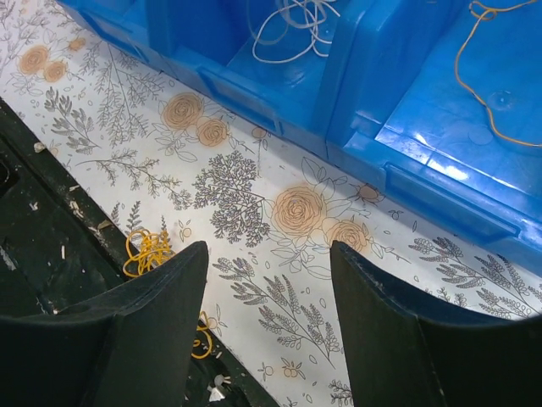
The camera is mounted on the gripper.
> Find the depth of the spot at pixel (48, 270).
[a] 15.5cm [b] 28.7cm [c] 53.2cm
b
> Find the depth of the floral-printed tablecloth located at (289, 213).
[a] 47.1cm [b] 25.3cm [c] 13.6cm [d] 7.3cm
b
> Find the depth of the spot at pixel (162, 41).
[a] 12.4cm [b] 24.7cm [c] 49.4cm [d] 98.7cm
b
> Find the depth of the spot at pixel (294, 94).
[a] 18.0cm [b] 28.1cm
b
